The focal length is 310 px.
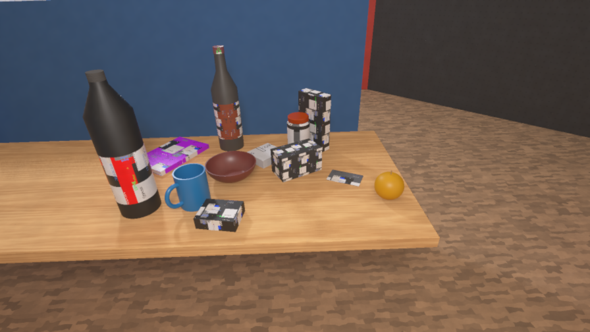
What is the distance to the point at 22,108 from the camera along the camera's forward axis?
1.270 metres

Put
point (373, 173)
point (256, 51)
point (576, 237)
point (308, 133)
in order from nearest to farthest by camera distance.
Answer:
1. point (373, 173)
2. point (308, 133)
3. point (256, 51)
4. point (576, 237)

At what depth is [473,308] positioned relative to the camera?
115.3 cm

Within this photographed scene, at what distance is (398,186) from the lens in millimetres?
682

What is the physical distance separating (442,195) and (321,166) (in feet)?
4.024

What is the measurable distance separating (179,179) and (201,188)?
50 mm

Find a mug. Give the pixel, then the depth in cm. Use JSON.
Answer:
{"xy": [189, 188], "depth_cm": 66.4}

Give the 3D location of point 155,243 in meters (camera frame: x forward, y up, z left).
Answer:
(0.613, -0.155, 0.280)

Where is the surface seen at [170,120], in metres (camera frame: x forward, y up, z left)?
(1.314, 0.197, 0.536)

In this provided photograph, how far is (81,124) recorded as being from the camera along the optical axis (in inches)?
51.71

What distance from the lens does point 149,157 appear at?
2.952 ft

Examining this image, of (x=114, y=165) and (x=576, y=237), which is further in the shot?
(x=576, y=237)

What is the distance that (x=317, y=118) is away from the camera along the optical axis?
0.884 metres

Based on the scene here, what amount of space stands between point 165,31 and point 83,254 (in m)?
0.861

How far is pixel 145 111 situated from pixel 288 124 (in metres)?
0.744

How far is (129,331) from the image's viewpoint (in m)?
1.107

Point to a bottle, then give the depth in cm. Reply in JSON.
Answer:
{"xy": [226, 105], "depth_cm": 87.3}

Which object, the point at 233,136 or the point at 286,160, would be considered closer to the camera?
the point at 286,160

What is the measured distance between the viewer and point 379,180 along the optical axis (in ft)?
2.288

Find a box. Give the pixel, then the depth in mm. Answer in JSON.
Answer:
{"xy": [317, 114], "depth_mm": 878}
